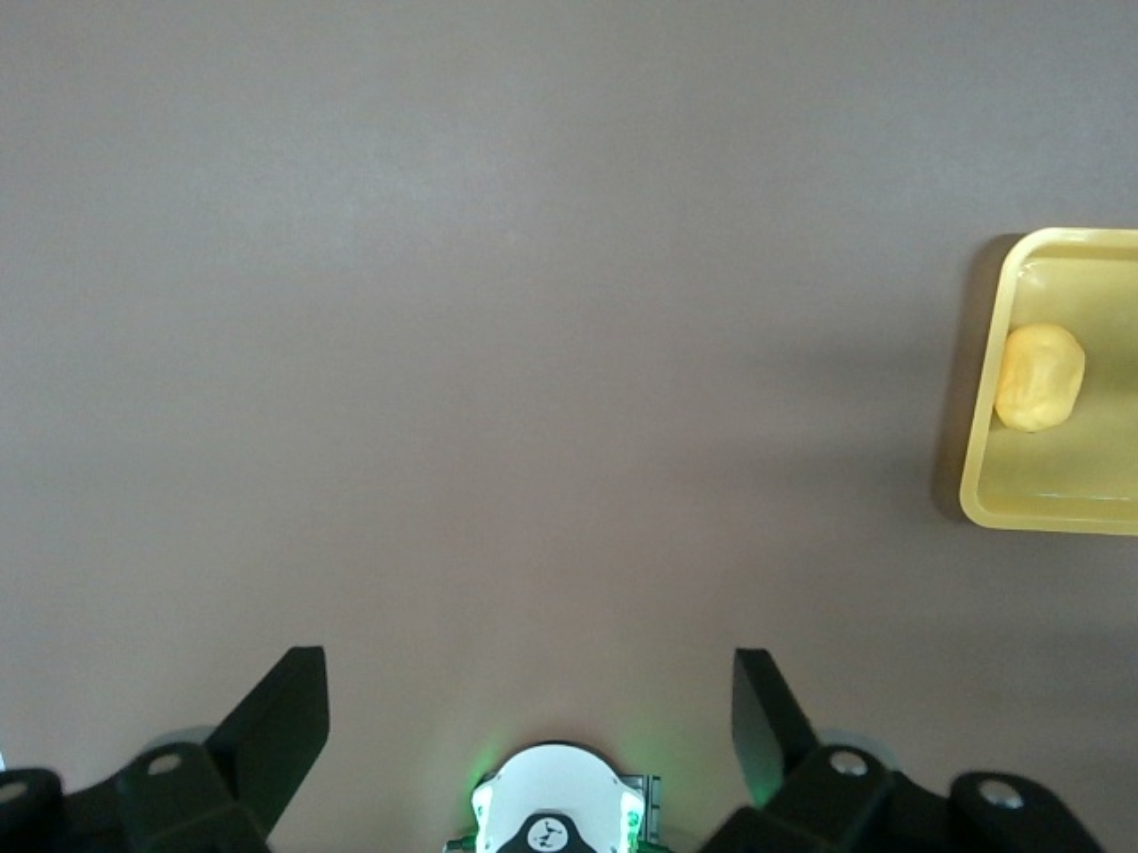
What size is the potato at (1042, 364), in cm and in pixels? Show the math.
Real size ≈ 9.0 cm
Edges: (1030, 431), (1051, 324)
Size in pixels = sqrt((1051 - 1030)^2 + (431 - 324)^2) = 109 px
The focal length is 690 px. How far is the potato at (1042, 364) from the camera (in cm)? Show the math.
Distance = focal length * real size / size in pixels = 690 * 9.0 / 109 = 57.0 cm
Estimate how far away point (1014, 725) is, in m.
0.68
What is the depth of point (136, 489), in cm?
69.6
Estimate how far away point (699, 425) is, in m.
0.64
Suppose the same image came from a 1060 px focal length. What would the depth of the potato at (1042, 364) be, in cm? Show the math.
Distance = focal length * real size / size in pixels = 1060 * 9.0 / 109 = 87.5 cm
